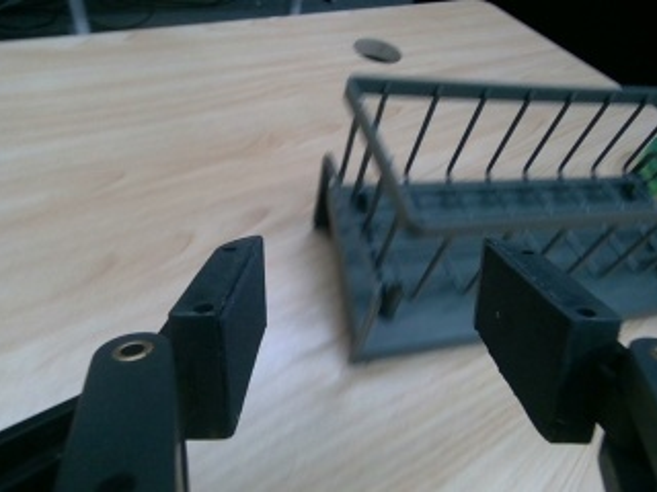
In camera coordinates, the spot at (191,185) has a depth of 28.2 cm.
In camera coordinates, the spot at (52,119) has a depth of 29.6 cm.
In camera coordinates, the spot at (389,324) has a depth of 22.1 cm.
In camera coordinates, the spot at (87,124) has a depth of 30.1 cm.
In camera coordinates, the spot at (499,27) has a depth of 54.8 cm.
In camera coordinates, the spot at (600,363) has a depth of 7.0 cm.
